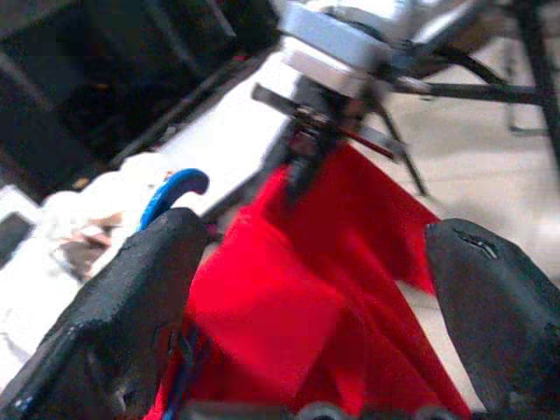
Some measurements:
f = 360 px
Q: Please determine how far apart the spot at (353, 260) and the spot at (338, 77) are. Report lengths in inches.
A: around 7.2 inches
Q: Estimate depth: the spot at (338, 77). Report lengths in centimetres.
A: around 17.1 centimetres
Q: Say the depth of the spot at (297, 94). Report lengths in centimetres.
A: around 22.9 centimetres
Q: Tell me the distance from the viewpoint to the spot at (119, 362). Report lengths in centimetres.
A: around 6.1 centimetres
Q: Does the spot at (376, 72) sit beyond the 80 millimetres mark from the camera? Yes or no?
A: yes
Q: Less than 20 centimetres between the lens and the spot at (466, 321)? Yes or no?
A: yes
